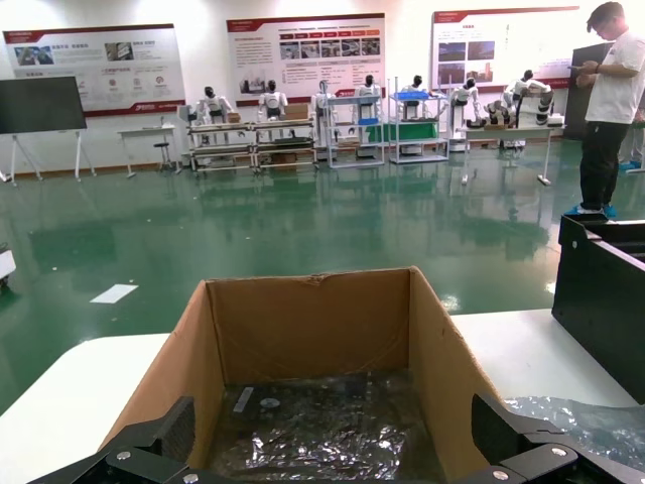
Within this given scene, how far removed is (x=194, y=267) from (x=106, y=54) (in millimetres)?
5046

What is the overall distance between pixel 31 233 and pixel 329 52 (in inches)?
192.81

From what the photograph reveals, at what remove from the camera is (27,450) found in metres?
0.426

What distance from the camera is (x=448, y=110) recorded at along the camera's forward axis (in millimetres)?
6208

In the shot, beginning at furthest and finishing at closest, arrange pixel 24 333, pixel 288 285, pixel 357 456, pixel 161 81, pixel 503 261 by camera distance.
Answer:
pixel 161 81
pixel 503 261
pixel 24 333
pixel 288 285
pixel 357 456

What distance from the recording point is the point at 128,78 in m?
6.260

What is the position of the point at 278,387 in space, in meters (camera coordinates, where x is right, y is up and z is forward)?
(-0.049, -0.177, 0.473)

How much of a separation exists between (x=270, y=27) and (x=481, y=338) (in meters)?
6.703

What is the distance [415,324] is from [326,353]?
0.115 metres

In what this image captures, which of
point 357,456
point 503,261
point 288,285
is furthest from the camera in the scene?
point 503,261

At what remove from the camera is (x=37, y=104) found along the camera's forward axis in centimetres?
551.8

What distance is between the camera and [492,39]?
6291 millimetres

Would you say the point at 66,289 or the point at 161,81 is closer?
the point at 66,289

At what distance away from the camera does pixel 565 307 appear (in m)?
0.577

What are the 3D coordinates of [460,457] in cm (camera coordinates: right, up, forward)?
(11.3, -17.5, 31.7)

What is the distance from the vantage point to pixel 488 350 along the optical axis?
1.804 feet

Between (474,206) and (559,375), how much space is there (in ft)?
12.173

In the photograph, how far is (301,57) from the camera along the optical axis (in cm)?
638.0

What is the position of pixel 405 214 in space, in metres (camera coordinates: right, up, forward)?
(0.828, 0.249, 3.824)

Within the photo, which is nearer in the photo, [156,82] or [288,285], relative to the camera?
[288,285]

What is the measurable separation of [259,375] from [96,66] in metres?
7.231

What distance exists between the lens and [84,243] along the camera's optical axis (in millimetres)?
3580

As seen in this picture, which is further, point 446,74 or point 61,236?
point 446,74
